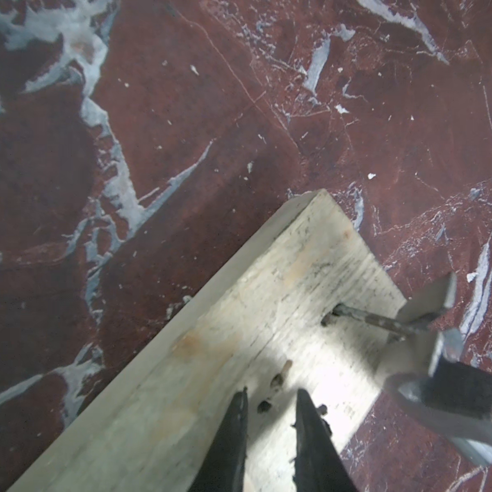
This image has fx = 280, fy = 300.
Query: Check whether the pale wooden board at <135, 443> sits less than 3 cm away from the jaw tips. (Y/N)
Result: N
